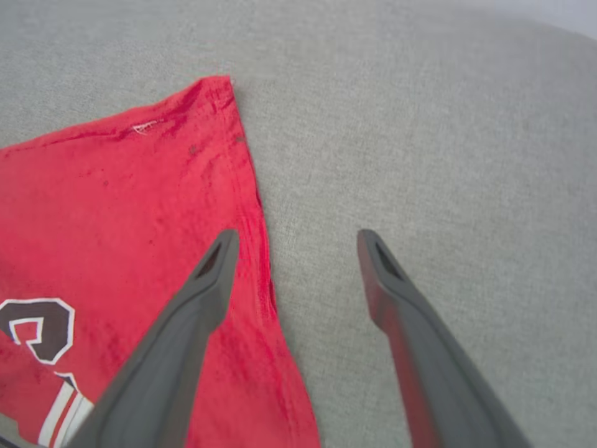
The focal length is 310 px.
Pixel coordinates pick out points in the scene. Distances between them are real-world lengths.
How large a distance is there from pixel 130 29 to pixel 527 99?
1.228ft

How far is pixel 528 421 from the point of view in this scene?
0.625ft

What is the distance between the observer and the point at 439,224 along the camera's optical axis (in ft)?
0.744

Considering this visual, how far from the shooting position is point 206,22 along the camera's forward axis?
0.287 meters

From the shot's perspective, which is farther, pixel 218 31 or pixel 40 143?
pixel 218 31

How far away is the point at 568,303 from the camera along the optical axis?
0.214m

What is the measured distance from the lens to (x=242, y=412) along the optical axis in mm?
192

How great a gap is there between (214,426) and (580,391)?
0.797ft

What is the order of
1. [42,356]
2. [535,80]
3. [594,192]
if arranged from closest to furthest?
1. [42,356]
2. [594,192]
3. [535,80]

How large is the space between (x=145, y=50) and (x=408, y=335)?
1.062 ft

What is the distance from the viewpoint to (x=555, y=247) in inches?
8.85

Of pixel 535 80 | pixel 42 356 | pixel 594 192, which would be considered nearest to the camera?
pixel 42 356

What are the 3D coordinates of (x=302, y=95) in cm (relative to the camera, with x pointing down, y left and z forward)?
(-11.0, -0.3, 25.7)

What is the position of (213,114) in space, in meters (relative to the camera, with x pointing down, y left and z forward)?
(-0.088, 0.068, 0.242)

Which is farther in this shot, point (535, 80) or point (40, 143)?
point (535, 80)

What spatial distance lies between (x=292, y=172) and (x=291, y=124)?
44 millimetres

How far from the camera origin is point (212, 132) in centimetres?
24.0

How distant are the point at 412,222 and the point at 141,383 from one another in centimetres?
20.8

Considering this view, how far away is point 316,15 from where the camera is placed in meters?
0.291

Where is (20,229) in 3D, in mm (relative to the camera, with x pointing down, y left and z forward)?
(4, 211, 220)

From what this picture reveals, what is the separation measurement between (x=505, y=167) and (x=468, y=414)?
0.243 meters

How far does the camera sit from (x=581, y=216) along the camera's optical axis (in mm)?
233
